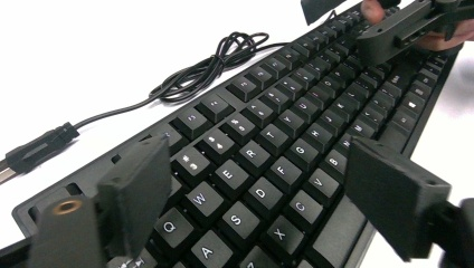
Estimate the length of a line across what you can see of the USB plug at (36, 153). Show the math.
Real size ≈ 1.3 cm
Opposite edges: (30, 141), (41, 162)
Apparent size = √((41 - 30)² + (162 - 141)²) = 24 px
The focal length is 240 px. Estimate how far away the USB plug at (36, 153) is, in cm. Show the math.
Depth = focal length · real size / apparent size = 240 · 1.3 / 24 = 13.0 cm
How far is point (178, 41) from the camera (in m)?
0.231
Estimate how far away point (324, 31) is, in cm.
23.9
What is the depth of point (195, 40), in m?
0.237
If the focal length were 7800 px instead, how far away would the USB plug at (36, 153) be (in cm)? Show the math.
Depth = focal length · real size / apparent size = 7800 · 1.3 / 24 = 422.5 cm
